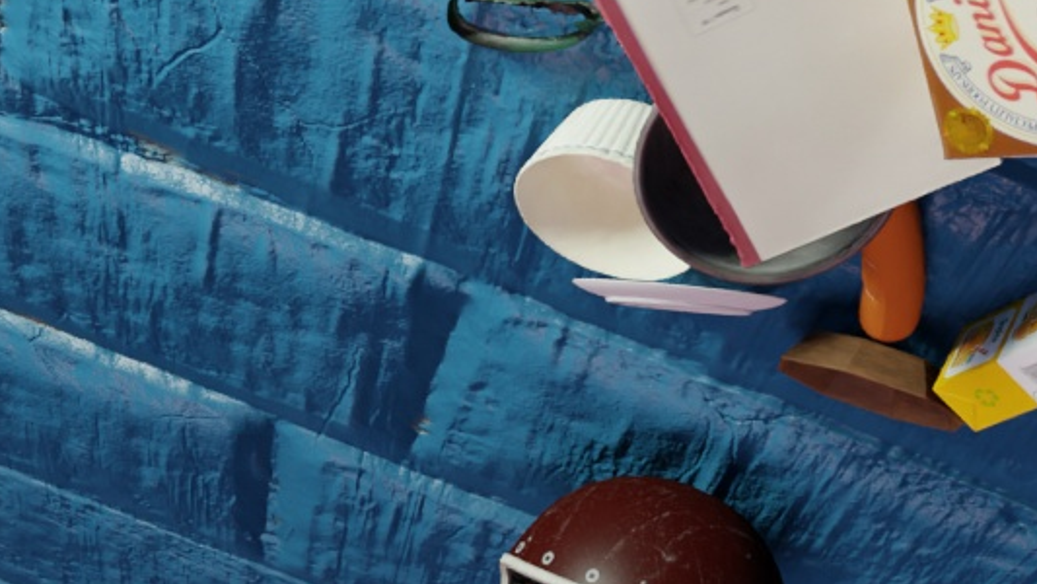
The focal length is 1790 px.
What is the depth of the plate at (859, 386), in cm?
114.9
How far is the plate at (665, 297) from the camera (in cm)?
112.2
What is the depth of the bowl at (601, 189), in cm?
105.9
